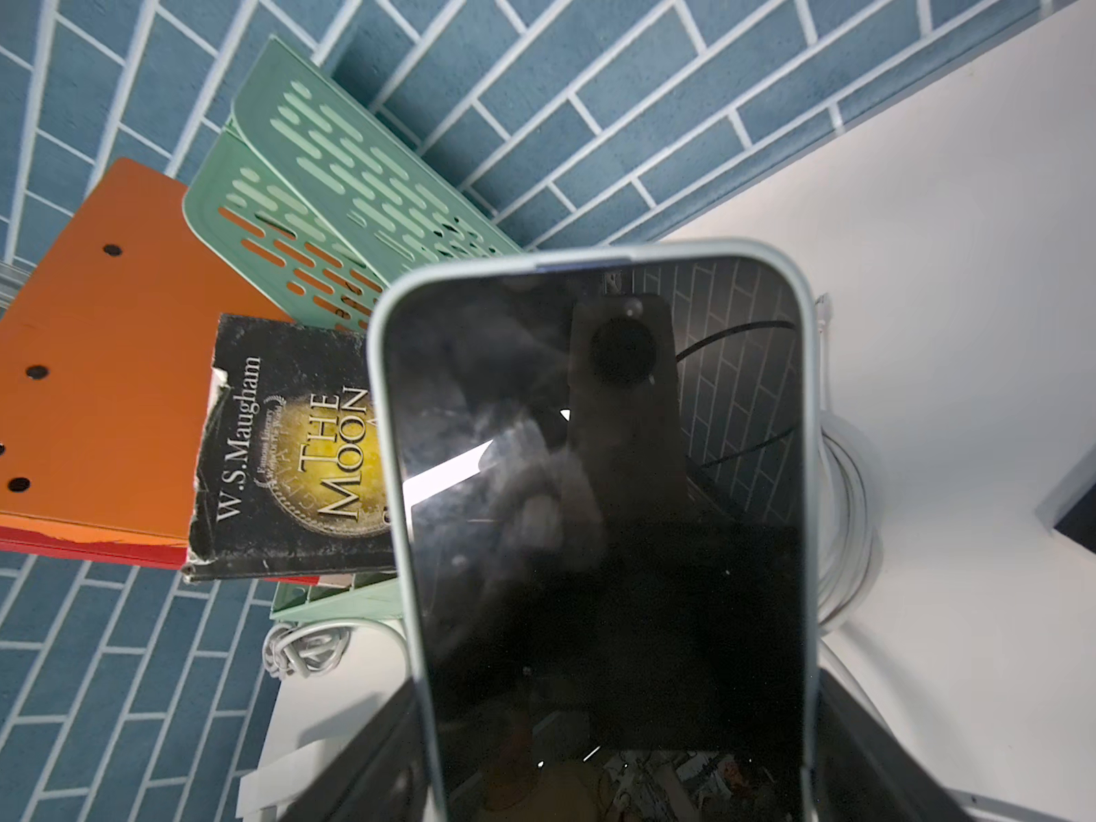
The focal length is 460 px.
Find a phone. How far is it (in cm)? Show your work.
Location: (551, 443)
Edge pixels: (393, 538), (817, 530)
Size in the image = √((817 − 393)² + (538 − 530)²) = 424 px
Real size ≈ 7.2 cm
Distance = focal length × real size / size in the image = 460 × 7.2 / 424 = 7.8 cm
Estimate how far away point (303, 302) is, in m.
0.327
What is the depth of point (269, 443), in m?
0.287
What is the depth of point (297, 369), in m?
0.302
